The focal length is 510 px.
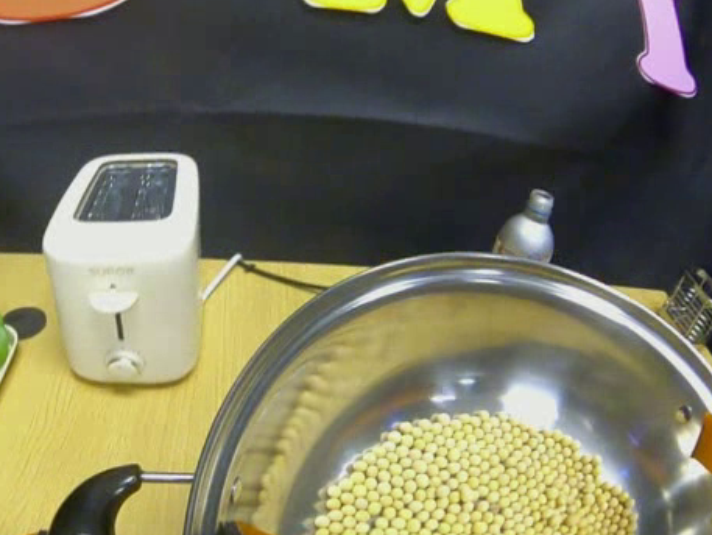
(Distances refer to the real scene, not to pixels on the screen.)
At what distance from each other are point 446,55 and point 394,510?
24.91 inches

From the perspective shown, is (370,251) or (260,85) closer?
(260,85)

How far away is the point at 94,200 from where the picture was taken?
37.9cm

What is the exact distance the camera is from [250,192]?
0.66 m

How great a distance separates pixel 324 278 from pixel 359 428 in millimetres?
386

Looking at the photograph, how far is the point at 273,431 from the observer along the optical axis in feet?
0.56

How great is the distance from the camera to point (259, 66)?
0.57 metres

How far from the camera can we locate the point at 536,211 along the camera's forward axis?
0.47m

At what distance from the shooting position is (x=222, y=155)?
24.42 inches

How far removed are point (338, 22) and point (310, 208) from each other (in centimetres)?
29.3

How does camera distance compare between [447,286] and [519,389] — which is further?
[519,389]

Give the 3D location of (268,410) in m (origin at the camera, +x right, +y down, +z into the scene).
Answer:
(-0.028, 0.056, 0.164)

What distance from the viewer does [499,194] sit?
0.77m

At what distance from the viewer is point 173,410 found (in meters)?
0.38

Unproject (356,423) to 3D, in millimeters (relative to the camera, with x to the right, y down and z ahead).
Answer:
(3, 76, 211)

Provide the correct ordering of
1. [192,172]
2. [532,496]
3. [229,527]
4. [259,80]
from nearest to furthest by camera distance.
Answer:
[229,527]
[532,496]
[192,172]
[259,80]

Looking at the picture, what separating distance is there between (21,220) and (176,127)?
264 millimetres

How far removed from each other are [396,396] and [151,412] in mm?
247

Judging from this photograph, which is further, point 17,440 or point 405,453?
point 17,440

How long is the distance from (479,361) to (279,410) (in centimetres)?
11.0

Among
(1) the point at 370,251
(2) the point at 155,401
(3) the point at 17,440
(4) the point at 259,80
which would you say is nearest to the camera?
(3) the point at 17,440

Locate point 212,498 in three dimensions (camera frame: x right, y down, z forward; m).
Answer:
(-0.036, 0.073, 0.121)

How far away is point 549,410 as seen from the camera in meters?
0.24
